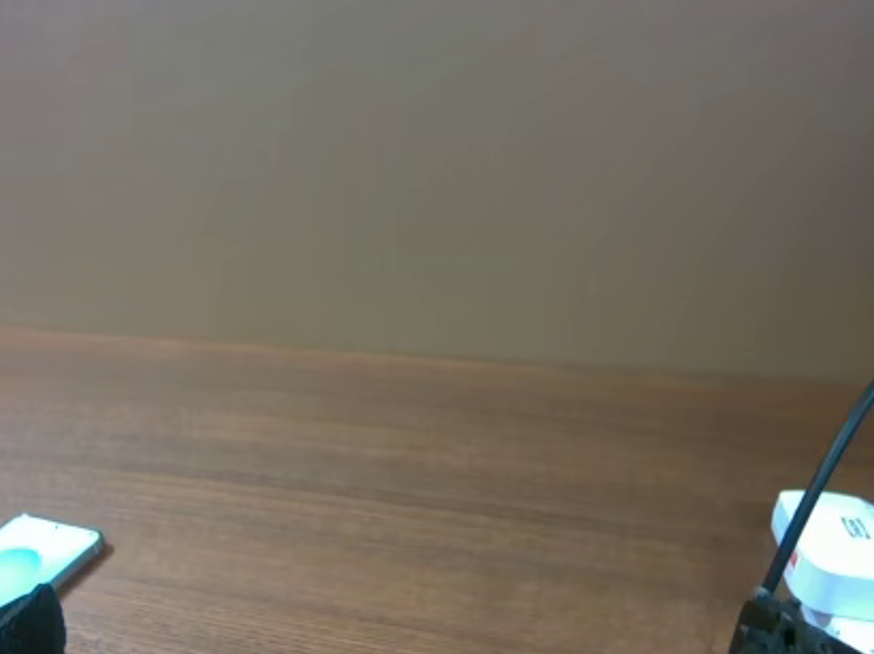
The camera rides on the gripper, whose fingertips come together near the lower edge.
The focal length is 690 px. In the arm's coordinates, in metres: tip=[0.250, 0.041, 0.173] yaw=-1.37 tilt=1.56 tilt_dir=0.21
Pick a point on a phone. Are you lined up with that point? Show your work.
Phone: pixel (33, 552)
Going straight down, the gripper lands: below the image
Offset right in the image ~ -0.207 m
Offset up in the image ~ 0.229 m
Image right, in the arm's axes = (cos(yaw), sin(yaw)) = (cos(-1.37), sin(-1.37)) = (0.199, -0.980)
Image up, in the arm's axes = (-sin(yaw), cos(yaw)) = (0.980, 0.199)
Move = offset right * image right + offset up * image up = -0.207 * (0.199, -0.980) + 0.229 * (0.980, 0.199) = (0.183, 0.248) m
New position = tip + move = (0.250, 0.041) + (0.183, 0.248) = (0.433, 0.289) m
Length of the move = sqrt(0.183**2 + 0.248**2) = 0.308 m
Lined up (within 0.02 m)? 0.308 >= 0.02, so no
